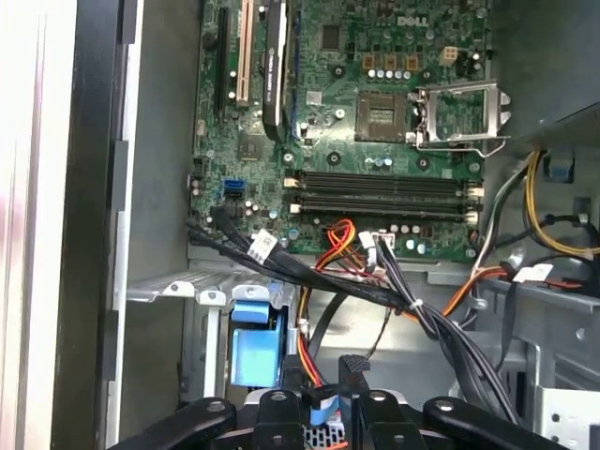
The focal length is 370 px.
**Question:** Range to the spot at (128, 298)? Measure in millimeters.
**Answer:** 174

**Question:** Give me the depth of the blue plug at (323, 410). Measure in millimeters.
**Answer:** 153

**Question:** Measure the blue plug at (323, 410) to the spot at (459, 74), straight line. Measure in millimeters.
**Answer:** 287

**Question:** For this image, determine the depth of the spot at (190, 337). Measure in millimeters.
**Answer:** 326

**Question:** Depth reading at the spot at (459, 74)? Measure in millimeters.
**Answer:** 310

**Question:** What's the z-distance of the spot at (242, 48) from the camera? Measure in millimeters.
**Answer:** 305

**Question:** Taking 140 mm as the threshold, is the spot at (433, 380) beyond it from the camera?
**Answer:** yes

